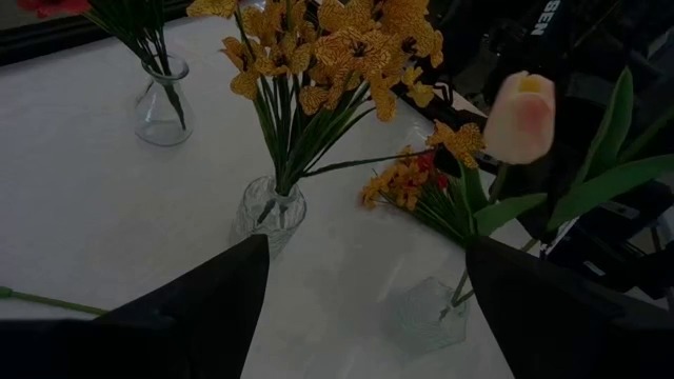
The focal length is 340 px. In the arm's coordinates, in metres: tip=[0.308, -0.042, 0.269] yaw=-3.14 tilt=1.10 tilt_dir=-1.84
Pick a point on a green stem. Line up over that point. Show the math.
Green stem: at (34, 299)
Going straight down, the gripper lands: below the image
Offset right in the image ≈ -0.154 m
Offset up in the image ≈ 0.053 m
Image right, in the arm's axes = (cos(yaw), sin(yaw)) = (cos(-3.14), sin(-3.14)) = (-1.000, -0.002)
Image up, in the arm's axes = (-sin(yaw), cos(yaw)) = (0.002, -1.000)
Move = offset right * image right + offset up * image up = -0.154 * (-1.000, -0.002) + 0.053 * (0.002, -1.000) = (0.154, -0.053) m
New position = tip + move = (0.308, -0.042) + (0.154, -0.053) = (0.462, -0.095) m
Distance to move = sqrt(0.154^2 + (-0.053)^2) = 0.163 m
Lined up to begin with (within 0.02 m)? 0.163 >= 0.02, so no
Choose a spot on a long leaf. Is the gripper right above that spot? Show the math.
Long leaf: at (635, 173)
Going straight down, the gripper lands: below the image
Offset right in the image ≈ 0.166 m
Offset up in the image ≈ 0.078 m
Image right, in the arm's axes = (cos(yaw), sin(yaw)) = (cos(-3.14), sin(-3.14)) = (-1.000, -0.002)
Image up, in the arm's axes = (-sin(yaw), cos(yaw)) = (0.002, -1.000)
Move = offset right * image right + offset up * image up = 0.166 * (-1.000, -0.002) + 0.078 * (0.002, -1.000) = (-0.166, -0.078) m
New position = tip + move = (0.308, -0.042) + (-0.166, -0.078) = (0.142, -0.120) m
Distance to move = sqrt((-0.166)^2 + (-0.078)^2) = 0.183 m
Lined up (within 0.02 m)? 0.183 >= 0.02, so no
